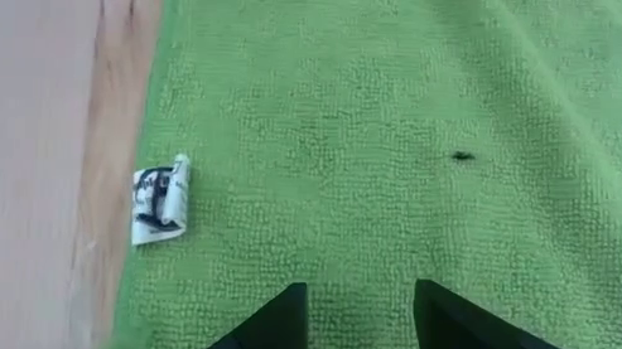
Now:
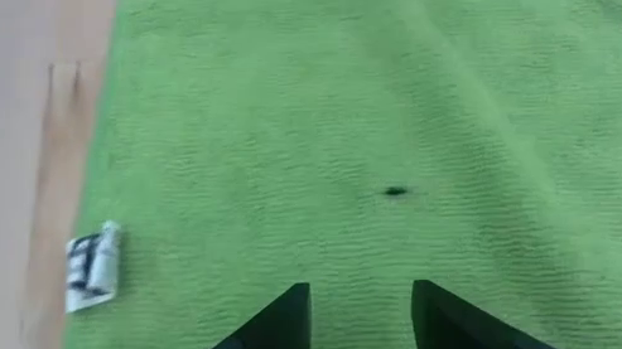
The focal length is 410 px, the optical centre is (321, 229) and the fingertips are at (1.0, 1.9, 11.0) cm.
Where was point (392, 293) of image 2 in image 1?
[461, 253]
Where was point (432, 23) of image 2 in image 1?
out of view
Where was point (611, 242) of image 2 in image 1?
out of view
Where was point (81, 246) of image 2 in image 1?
[149, 177]
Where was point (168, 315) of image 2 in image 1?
[236, 257]
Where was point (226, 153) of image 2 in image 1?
[294, 100]
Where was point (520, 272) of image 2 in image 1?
[576, 243]
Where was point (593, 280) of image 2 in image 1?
out of view
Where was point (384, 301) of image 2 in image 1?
[452, 260]
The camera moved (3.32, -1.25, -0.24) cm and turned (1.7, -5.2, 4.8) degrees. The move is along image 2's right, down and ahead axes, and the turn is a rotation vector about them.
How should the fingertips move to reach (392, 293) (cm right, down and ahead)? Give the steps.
In image 1: (461, 253)
Lens distortion: small
Corrected for the turn = (461, 253) rotated by (-1.7, 5.2, -4.8) degrees = (506, 252)
Shift in x = 506 − 392 = 114 px
Pixels from centre = 506 − 321 = 185 px
Depth = (focal length × move right − pixels from centre × move ahead) ÷ shift = (410 × 3.32 − 185 × (-0.24)) ÷ 114 = (1361.2 − (-44.4)) ÷ 114 = 1405.6 ÷ 114 = 12.3 cm
Right of the camera = (x − centre x) × depth ÷ focal length = (392 − 321) × 12.3 ÷ 410 = 2.1 cm
Down from the camera = (y − centre y) × depth ÷ focal length = (293 − 229) × 12.3 ÷ 410 = 1.9 cm
From the fingertips = (right, down, depth) − fingertips = (2.1, 1.9, 12.3) − (1.0, 1.9, 11.0) = (1.1, 0.0, 1.3) cm
Between the fingers? maybe
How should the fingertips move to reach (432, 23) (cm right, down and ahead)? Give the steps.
In image 1: out of view, so can't triangulate
Depth ≈ 15.7 cm
Right of the camera = (x − centre x) × depth ÷ focal length = (432 − 321) × 15.7 ÷ 410 = 4.3 cm
Down from the camera = (y − centre y) × depth ÷ focal length = (23 − 229) × 15.7 ÷ 410 = -7.9 cm
From the fingertips = (right, down, depth) − fingertips = (4.3, -7.9, 15.7) − (1.0, 1.9, 11.0) = (3.3, -9.8, 4.7) cm
Between the fingers? no
